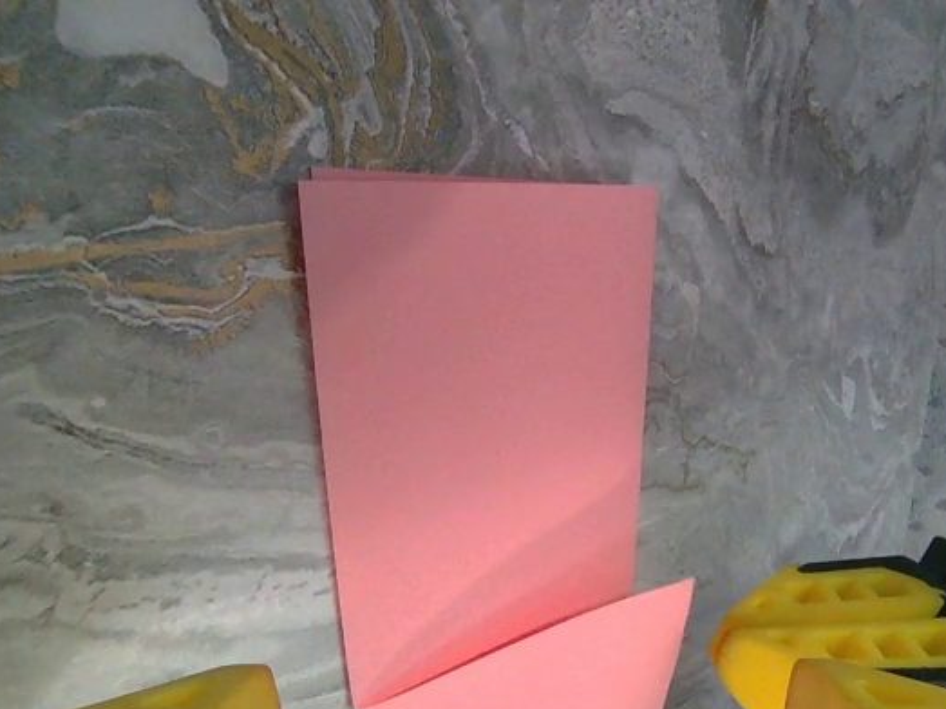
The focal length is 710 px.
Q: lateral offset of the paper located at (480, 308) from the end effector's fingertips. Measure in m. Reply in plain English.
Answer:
The sideways correction needed to align the end effector with the paper located at (480, 308) is 0.01 m left.
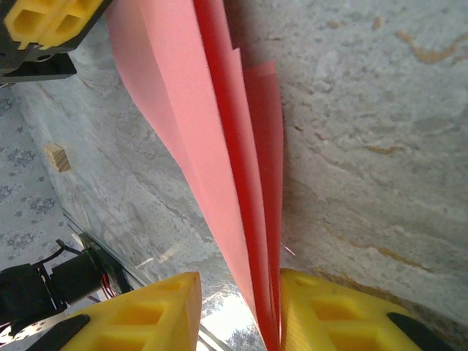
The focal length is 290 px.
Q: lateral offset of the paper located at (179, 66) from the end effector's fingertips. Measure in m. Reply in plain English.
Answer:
The sideways correction needed to align the end effector with the paper located at (179, 66) is 0.02 m left.
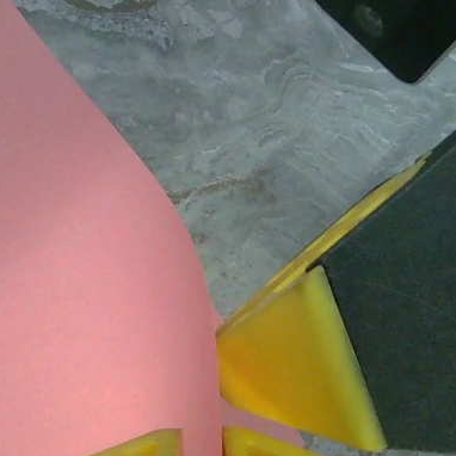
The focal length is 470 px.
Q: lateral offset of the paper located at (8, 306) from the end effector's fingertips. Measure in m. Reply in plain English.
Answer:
The sideways correction needed to align the end effector with the paper located at (8, 306) is 0.05 m left.
